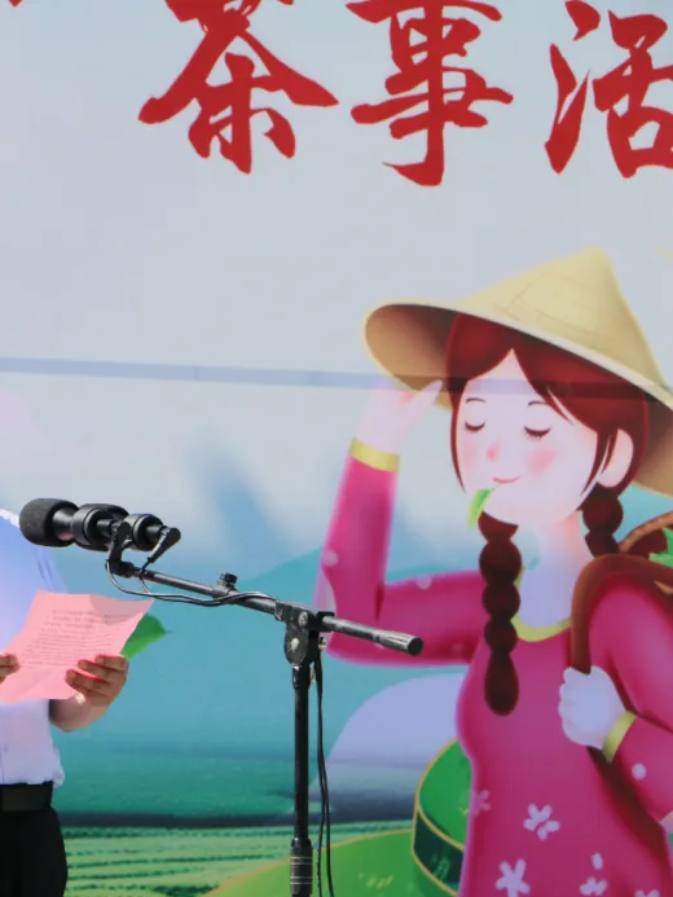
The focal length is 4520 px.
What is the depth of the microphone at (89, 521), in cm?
605.2
